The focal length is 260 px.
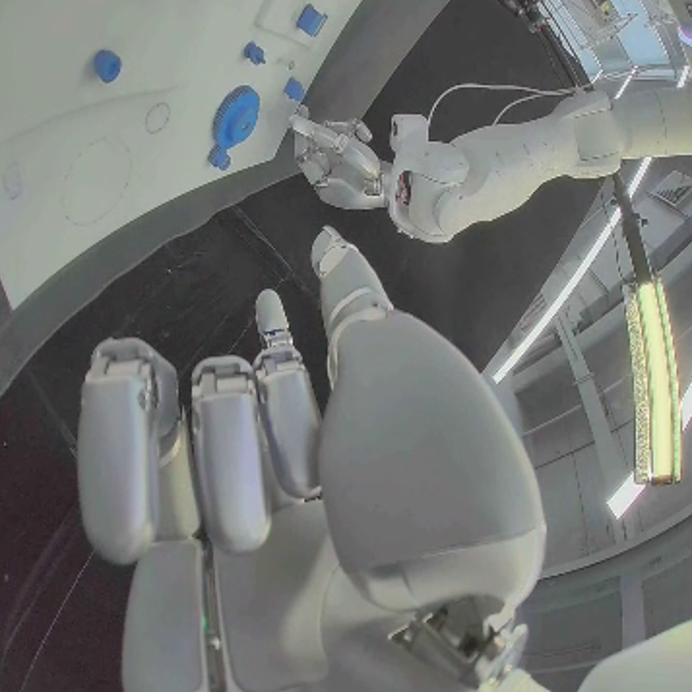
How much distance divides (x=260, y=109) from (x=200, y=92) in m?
0.12

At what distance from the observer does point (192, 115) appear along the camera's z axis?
0.582 feet

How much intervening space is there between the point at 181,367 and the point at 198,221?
0.47 m

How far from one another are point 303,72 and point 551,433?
308.1 cm

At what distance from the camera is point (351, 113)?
22.12 inches

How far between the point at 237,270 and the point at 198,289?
145mm

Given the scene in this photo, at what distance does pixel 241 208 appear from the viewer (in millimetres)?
838

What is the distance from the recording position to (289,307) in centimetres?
87.1

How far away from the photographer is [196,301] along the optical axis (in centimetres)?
71.5

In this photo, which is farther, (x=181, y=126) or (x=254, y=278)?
(x=254, y=278)

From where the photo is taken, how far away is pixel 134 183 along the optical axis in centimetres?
16.6

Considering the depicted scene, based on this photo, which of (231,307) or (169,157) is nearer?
(169,157)

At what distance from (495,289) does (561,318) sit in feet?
6.12

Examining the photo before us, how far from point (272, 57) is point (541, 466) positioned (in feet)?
10.25

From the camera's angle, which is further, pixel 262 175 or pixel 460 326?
pixel 460 326

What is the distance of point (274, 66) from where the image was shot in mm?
220

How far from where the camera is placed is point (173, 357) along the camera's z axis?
0.65m

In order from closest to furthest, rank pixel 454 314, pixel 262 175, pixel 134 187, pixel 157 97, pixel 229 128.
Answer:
pixel 157 97, pixel 134 187, pixel 229 128, pixel 262 175, pixel 454 314

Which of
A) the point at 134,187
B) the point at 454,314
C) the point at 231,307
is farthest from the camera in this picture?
the point at 454,314

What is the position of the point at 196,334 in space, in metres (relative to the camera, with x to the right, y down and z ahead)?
(-0.448, -0.027, 0.710)

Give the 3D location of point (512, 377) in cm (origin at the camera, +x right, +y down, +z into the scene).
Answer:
(200.9, 30.4, 276.9)

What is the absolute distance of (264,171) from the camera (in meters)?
0.40

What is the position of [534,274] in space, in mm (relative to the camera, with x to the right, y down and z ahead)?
(931, -283, 1078)
